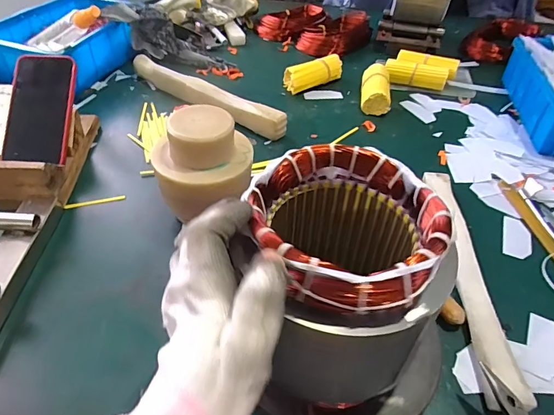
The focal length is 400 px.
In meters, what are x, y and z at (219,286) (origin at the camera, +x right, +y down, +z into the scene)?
(-0.031, 0.042, 0.207)

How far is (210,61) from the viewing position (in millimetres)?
781

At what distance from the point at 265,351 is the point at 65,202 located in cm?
39.9

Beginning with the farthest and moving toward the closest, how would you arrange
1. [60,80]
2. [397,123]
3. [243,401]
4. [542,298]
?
[397,123]
[60,80]
[542,298]
[243,401]

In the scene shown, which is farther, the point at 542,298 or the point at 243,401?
the point at 542,298

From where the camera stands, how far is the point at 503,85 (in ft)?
2.455

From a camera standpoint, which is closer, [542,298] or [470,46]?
[542,298]

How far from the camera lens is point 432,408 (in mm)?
343

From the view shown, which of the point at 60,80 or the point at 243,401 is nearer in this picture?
the point at 243,401

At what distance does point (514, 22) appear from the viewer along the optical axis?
89.7cm

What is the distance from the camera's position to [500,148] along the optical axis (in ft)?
2.004

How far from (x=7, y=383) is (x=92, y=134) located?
0.365 m

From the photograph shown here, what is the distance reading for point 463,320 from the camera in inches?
15.47

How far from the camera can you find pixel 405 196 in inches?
11.93

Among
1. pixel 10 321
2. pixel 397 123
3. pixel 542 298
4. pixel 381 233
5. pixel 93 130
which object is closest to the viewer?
pixel 381 233

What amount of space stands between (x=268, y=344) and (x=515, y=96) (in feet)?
2.308

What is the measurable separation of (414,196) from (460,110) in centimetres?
49.1

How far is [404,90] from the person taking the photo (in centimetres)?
76.2

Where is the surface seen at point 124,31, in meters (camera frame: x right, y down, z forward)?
(-0.297, -0.344, 0.758)

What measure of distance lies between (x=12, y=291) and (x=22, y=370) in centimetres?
7.9

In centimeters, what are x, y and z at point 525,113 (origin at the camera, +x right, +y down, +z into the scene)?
(39.5, -15.0, 65.9)

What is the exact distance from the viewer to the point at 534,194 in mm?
536
